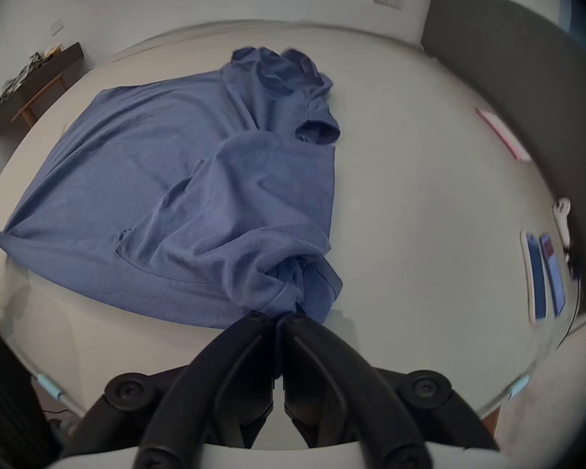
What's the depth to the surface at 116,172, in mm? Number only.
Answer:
207
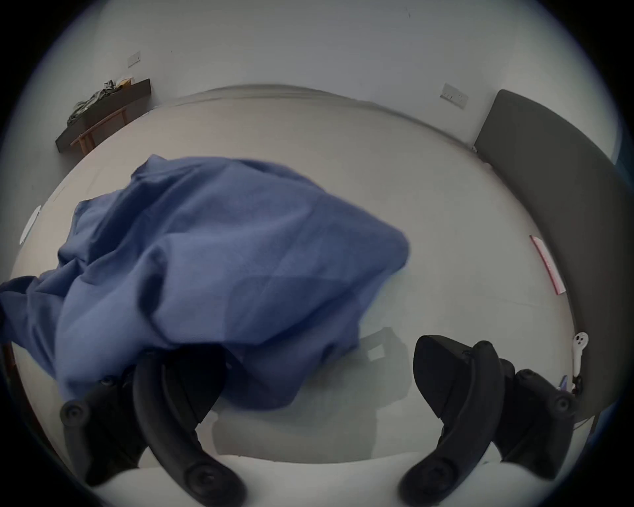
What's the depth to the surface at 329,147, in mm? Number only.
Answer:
278
